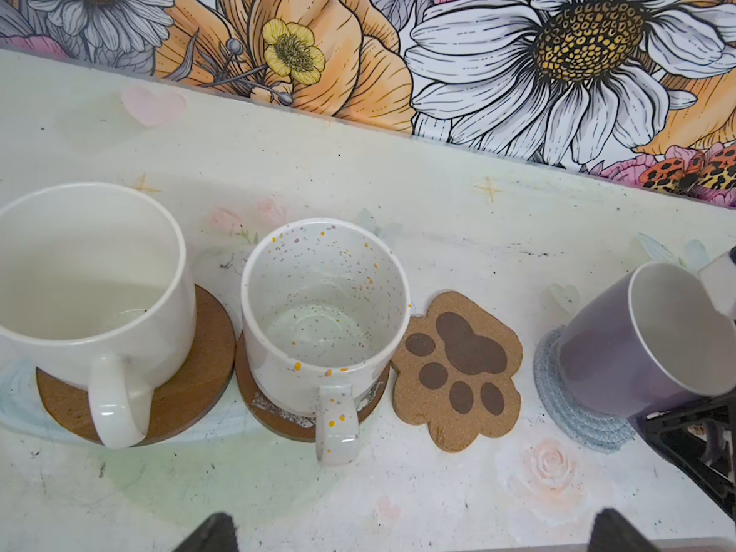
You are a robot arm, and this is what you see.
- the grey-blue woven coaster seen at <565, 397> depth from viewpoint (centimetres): 33.4
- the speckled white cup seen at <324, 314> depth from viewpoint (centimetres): 31.5
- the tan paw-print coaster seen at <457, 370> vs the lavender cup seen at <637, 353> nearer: lavender cup
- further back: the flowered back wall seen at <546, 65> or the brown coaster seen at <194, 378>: flowered back wall
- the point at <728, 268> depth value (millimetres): 207
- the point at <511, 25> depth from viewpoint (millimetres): 399
